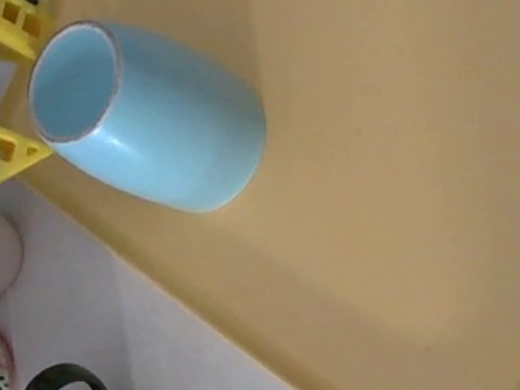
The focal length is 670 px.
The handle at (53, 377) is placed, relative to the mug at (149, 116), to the left in this shot.
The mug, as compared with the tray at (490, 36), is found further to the left in the image.
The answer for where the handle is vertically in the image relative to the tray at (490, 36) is down.
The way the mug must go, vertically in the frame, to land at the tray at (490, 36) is up.
